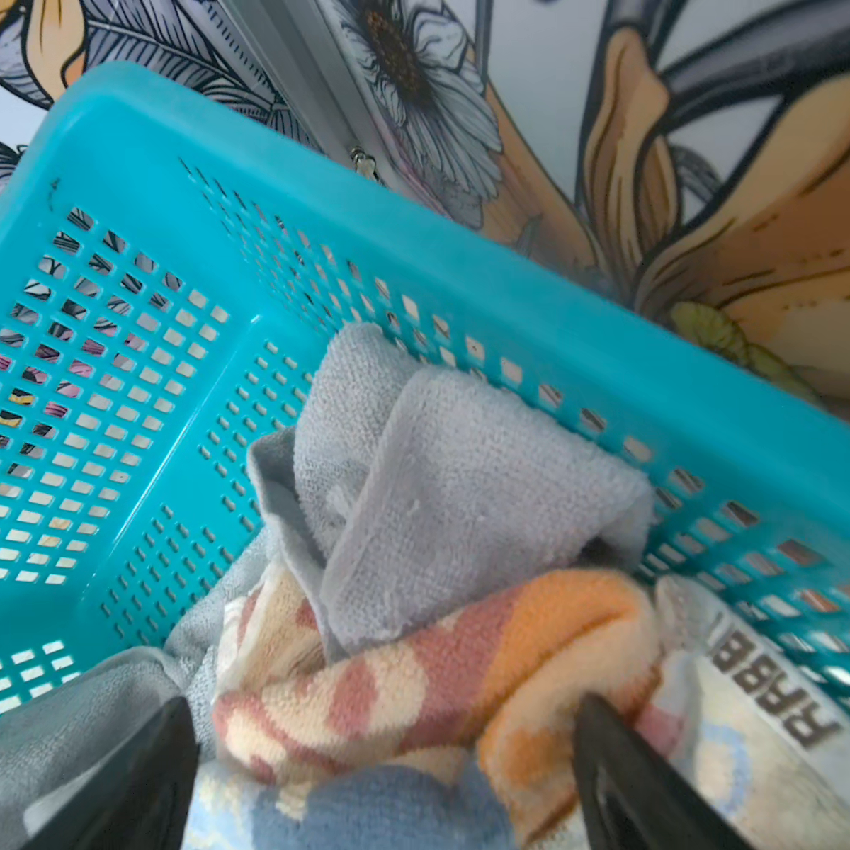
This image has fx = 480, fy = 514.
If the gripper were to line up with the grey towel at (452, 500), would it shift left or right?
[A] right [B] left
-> A
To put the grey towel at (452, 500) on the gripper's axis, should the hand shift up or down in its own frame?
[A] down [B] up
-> B
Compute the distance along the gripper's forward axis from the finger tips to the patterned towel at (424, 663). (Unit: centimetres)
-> 1.0 cm
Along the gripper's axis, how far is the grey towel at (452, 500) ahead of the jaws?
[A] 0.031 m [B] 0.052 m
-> A
